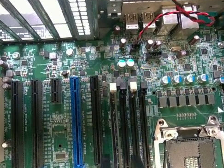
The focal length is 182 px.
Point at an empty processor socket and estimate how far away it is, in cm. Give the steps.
Position in the image: (190, 158)
Edges: (167, 165), (214, 162)
Size in pixels = sqrt((214 - 167)^2 + (165 - 162)^2) = 47 px
Physical size: about 5.0 cm
Depth = focal length * physical size / size in pixels = 182 * 5.0 / 47 = 19.4 cm
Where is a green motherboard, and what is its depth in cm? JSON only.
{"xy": [51, 130], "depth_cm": 19.0}
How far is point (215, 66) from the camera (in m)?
0.200
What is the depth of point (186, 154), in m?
0.187
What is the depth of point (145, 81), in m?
0.197
